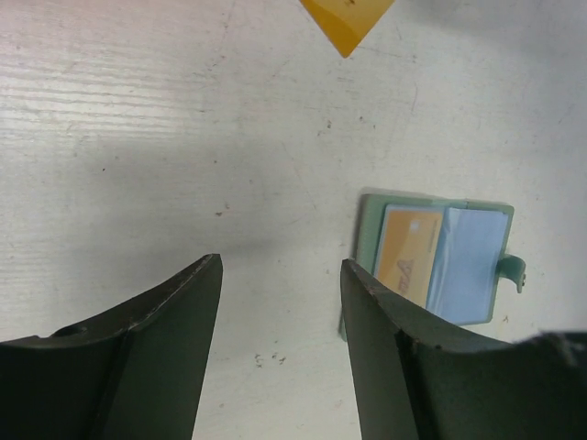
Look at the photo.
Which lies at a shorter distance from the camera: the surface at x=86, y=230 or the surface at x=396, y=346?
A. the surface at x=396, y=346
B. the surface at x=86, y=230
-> A
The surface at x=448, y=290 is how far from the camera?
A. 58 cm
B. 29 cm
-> B
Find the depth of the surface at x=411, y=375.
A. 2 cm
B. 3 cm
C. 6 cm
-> C
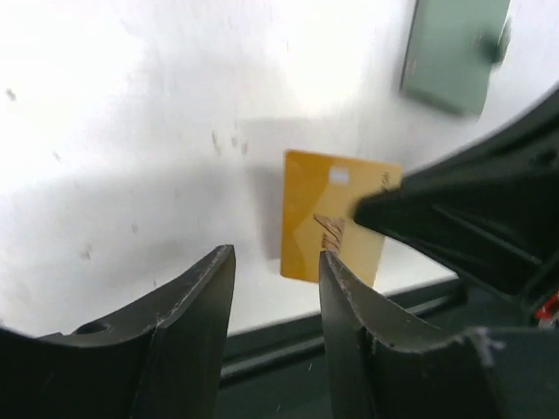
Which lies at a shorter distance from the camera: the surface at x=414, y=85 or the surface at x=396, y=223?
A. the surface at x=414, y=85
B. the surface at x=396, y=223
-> B
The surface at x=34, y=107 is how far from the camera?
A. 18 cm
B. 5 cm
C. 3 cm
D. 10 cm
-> A
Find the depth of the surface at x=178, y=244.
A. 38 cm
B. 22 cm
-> B
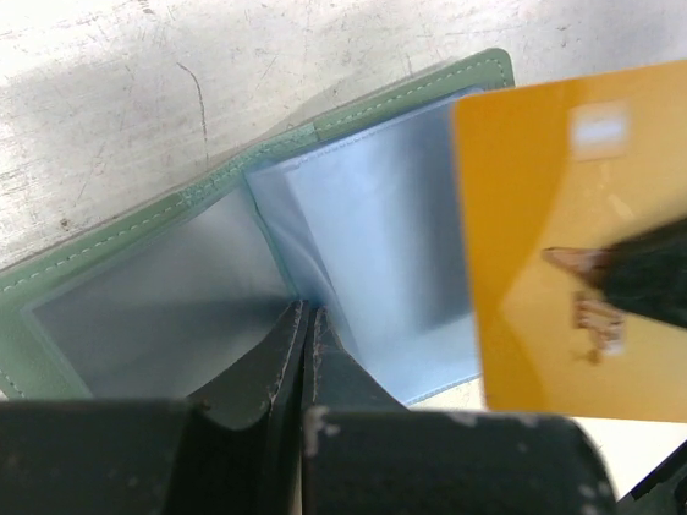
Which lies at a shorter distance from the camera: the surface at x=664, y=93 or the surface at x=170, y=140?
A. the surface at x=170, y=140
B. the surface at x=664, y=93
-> B
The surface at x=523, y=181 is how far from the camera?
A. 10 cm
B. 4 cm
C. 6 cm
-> A
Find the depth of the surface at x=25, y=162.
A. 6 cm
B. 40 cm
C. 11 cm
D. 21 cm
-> C
